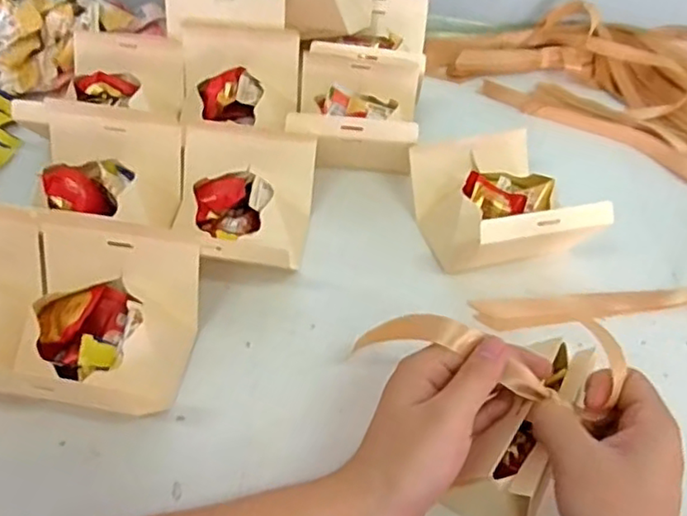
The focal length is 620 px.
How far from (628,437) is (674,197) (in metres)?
0.372

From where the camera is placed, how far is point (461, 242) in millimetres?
559

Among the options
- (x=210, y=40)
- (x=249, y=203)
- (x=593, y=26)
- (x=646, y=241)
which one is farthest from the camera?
(x=593, y=26)

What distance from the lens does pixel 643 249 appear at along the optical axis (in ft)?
1.957

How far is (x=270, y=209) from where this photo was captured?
54.1 cm

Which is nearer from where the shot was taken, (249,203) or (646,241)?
(249,203)

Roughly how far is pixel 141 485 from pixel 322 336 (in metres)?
0.177

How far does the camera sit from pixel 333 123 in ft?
1.926

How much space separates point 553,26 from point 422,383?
583mm

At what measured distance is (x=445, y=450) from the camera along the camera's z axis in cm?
34.6

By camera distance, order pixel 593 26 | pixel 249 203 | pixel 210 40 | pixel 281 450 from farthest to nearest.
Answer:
1. pixel 593 26
2. pixel 210 40
3. pixel 249 203
4. pixel 281 450

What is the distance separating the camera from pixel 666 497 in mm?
340

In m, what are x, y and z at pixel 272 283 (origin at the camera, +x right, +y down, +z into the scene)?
(-0.063, 0.023, 0.560)

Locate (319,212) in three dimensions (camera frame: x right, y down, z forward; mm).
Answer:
(-23, -44, 608)

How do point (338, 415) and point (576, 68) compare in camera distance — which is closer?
point (338, 415)

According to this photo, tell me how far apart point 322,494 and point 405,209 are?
325mm

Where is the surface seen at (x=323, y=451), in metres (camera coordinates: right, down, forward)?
(-0.015, 0.142, 0.456)

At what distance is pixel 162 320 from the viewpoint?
1.524 feet

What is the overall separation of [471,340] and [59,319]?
306 mm

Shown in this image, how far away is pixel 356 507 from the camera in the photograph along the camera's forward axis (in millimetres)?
343

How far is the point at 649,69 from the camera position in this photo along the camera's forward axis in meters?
0.771

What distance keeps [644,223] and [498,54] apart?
299 millimetres
